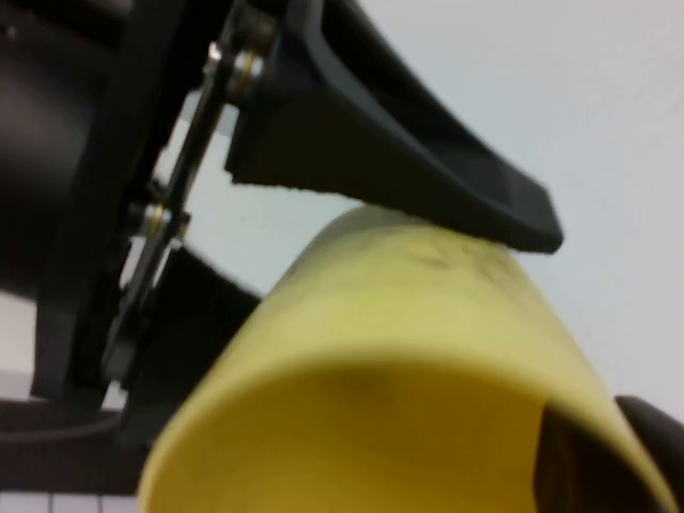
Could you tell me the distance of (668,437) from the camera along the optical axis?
96 mm

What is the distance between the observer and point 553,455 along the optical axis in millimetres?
103

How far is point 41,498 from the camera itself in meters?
0.566

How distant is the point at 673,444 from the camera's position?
0.309 feet

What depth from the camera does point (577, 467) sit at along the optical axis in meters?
0.089

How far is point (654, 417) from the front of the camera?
0.337ft
